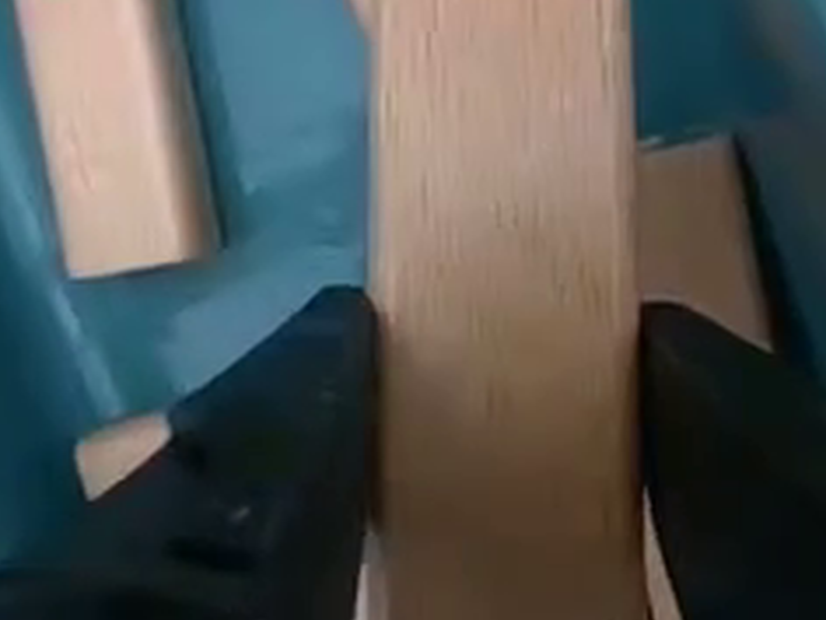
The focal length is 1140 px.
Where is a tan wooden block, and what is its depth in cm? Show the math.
Position in the image: (491, 229)
Edge pixels: (383, 340), (635, 338)
Size in pixels = sqrt((635 - 383)^2 + (340 - 338)^2) = 252 px
True size ≈ 2.2 cm
Distance from the camera = focal length * true size / size in pixels = 1140 * 2.2 / 252 = 10.0 cm
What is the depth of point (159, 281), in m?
0.201
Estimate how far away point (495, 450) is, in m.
0.098
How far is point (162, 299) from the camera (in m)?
0.201
